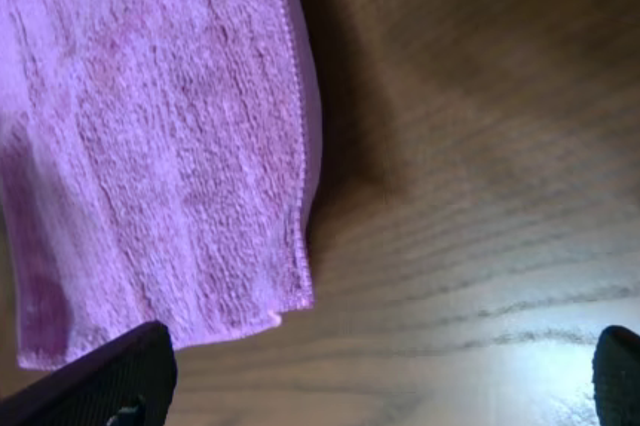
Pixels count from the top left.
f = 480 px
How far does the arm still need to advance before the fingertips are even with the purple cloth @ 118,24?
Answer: 0.161 m
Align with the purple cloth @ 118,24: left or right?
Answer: left
